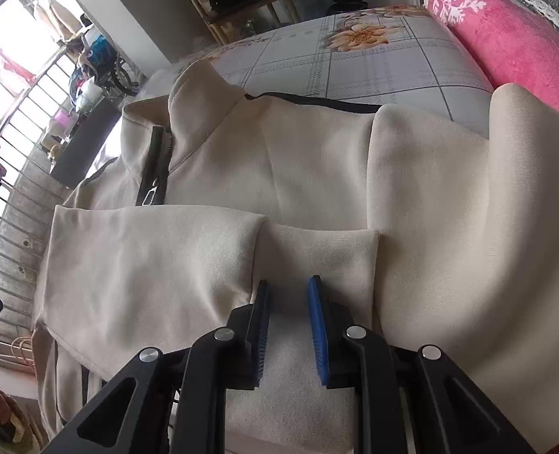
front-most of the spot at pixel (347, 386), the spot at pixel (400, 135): The spot at pixel (347, 386).
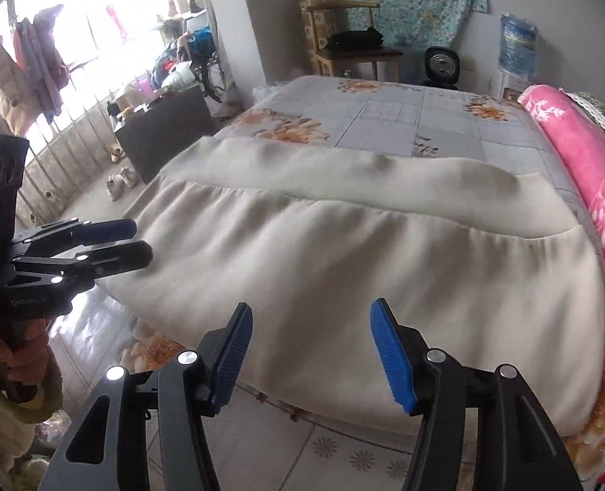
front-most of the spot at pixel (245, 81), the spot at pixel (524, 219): The spot at pixel (524, 219).
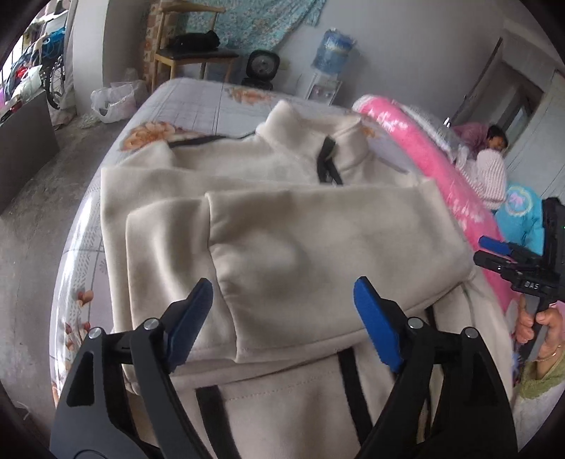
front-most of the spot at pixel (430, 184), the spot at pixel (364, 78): The spot at pixel (430, 184).
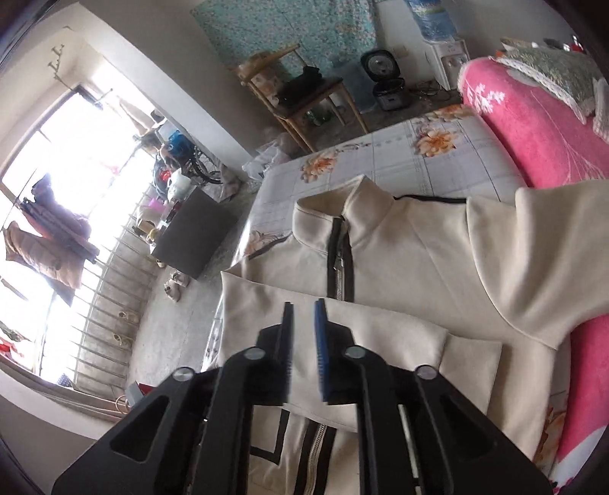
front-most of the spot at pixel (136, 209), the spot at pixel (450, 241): The spot at pixel (450, 241).
